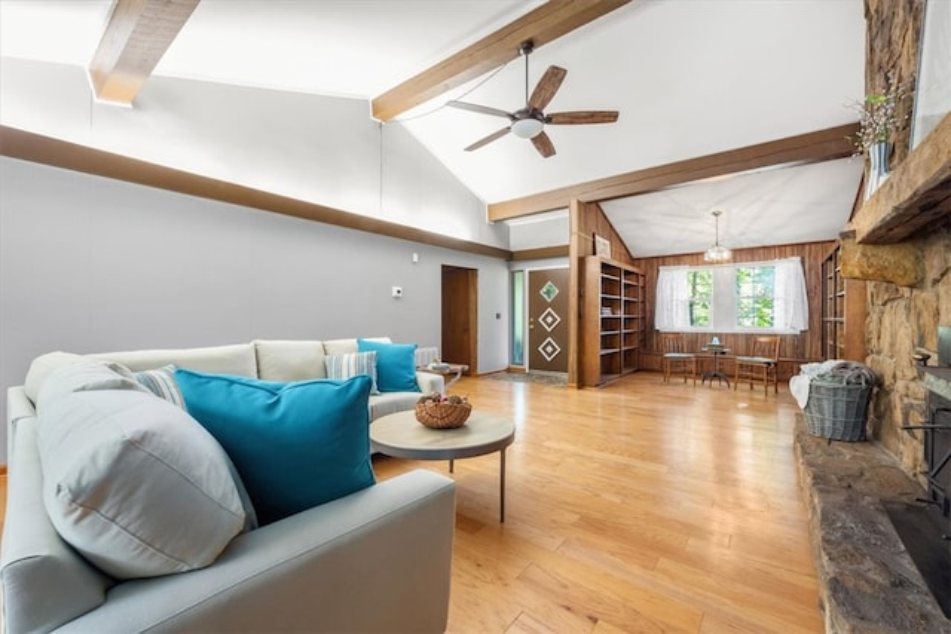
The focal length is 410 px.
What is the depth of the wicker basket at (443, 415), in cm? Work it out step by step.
Edges: (414, 415), (470, 416)
Physical span ≈ 28.0 cm
Span in the image = √((470 − 414)² + (416 − 415)²) = 56 px
Distance = focal length × physical span ÷ span in the image = 410 × 28.0 ÷ 56 = 205.0 cm
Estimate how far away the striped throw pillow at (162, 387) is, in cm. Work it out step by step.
Edges: (172, 364), (183, 409)
Physical span ≈ 18.6 cm
Span in the image = √((183 − 172)² + (409 − 364)²) = 46 px
Distance = focal length × physical span ÷ span in the image = 410 × 18.6 ÷ 46 = 165.8 cm
